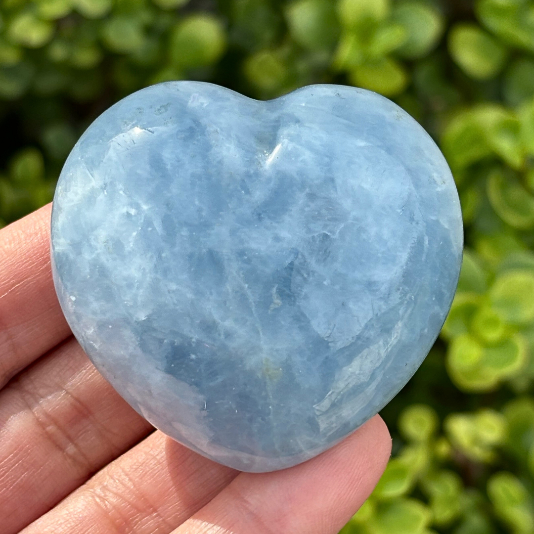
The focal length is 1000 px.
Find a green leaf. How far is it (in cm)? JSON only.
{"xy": [483, 136], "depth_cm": 21.1}
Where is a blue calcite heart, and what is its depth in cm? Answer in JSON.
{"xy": [257, 261], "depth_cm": 16.6}
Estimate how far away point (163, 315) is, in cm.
16.6
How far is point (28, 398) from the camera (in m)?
0.21
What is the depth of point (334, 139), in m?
0.17
